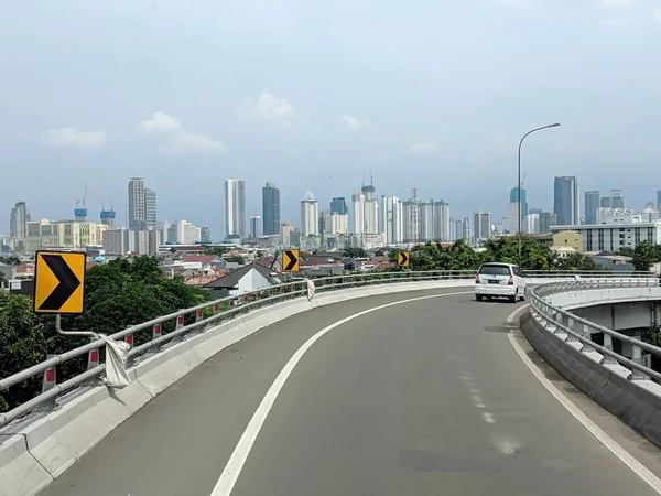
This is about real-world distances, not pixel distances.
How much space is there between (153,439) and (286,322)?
15000mm

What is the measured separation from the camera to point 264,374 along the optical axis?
12.2 m

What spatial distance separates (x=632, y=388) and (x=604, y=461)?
7.19ft

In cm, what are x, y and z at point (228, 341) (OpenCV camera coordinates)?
(-233, 212, 1667)

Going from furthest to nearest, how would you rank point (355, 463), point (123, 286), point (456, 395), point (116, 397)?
1. point (123, 286)
2. point (456, 395)
3. point (116, 397)
4. point (355, 463)

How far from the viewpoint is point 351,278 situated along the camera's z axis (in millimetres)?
40250

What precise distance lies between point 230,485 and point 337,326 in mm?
14965

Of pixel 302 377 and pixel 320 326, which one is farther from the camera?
pixel 320 326

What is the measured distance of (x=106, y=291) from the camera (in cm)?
4009

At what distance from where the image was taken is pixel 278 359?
1404 cm

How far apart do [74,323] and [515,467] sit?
112 ft

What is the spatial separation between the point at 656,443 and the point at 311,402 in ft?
13.9

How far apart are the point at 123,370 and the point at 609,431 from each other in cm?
578

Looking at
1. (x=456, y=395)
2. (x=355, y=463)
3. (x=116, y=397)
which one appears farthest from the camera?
(x=456, y=395)

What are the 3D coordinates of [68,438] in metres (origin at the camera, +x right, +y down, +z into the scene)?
(-2.54, 1.84, 7.09)

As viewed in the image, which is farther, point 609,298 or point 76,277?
point 609,298

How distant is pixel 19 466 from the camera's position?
5.96 metres

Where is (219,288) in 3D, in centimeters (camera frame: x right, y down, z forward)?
(-1083, 393, 7150)

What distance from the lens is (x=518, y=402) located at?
10023 millimetres

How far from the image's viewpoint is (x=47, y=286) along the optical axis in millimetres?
8758

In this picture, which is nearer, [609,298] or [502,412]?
[502,412]

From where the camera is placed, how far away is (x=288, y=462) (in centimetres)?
687

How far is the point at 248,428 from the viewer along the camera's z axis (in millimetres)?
8273
